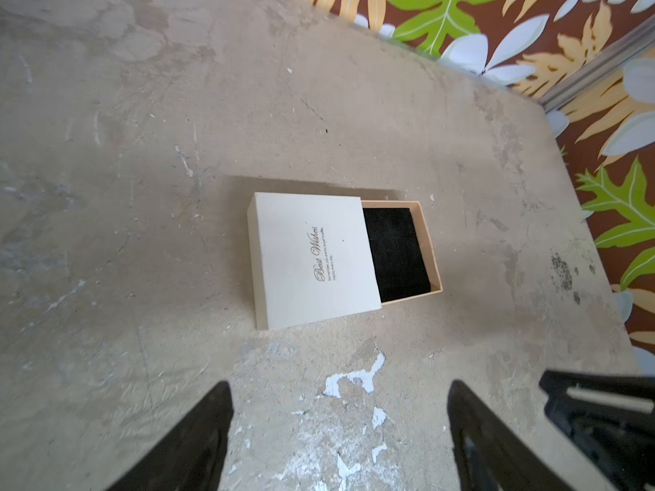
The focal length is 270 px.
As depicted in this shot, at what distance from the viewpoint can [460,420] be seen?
84 mm

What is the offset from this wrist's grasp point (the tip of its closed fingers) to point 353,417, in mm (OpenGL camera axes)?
(16, -80, -127)

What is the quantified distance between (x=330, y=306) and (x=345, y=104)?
0.224 meters

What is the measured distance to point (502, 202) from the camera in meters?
0.397

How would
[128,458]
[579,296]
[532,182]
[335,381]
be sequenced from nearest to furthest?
[128,458] → [335,381] → [579,296] → [532,182]

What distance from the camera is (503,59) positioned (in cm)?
49.3

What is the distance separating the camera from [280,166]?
0.840ft

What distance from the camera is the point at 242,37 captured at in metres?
0.279

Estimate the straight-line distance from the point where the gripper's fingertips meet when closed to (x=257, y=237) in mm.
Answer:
128

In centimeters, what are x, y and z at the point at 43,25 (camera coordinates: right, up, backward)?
(-20.3, 14.8, -20.8)

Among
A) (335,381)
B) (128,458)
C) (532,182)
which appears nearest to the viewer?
(128,458)

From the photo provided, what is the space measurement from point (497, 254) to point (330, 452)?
0.301m

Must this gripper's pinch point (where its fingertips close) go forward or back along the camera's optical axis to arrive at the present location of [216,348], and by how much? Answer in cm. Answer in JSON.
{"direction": "forward", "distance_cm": 10.1}

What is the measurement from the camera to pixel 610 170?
1.719 feet

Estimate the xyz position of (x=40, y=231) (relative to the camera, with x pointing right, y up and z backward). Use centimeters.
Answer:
(-17.2, 0.8, -17.7)

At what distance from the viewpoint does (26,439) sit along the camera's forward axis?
153 millimetres

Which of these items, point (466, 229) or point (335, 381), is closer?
point (335, 381)

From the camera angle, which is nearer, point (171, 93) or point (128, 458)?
point (128, 458)

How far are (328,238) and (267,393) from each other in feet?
0.373

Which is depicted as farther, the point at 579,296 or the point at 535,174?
the point at 535,174

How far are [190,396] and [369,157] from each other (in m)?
0.258

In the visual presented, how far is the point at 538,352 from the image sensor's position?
1.111 ft

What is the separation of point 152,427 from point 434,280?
0.774ft

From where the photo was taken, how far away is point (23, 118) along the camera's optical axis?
0.618 feet

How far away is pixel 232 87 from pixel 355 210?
158 millimetres

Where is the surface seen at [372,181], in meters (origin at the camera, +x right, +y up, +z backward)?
(0.050, 0.067, -0.299)

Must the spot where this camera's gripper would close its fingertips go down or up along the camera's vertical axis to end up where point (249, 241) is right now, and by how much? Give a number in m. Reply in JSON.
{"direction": "up", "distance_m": 0.053}
